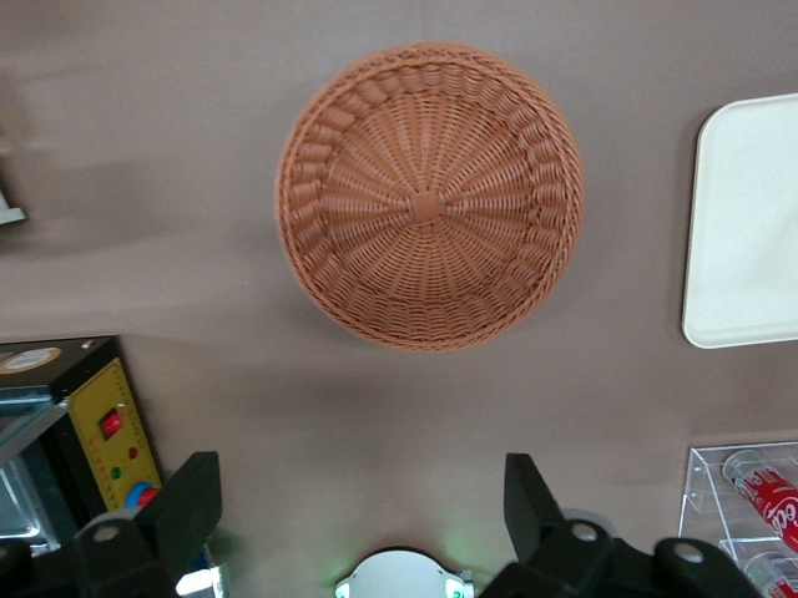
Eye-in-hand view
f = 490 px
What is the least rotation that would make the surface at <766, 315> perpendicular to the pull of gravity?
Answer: 0 deg
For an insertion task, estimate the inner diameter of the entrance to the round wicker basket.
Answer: 0.272 m
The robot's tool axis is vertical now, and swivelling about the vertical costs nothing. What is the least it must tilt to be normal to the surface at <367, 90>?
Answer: 61 deg
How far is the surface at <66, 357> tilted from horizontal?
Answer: 89 deg
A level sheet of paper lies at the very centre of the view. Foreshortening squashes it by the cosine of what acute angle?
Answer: 21 deg
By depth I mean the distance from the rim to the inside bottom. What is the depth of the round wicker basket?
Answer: 0.046 m
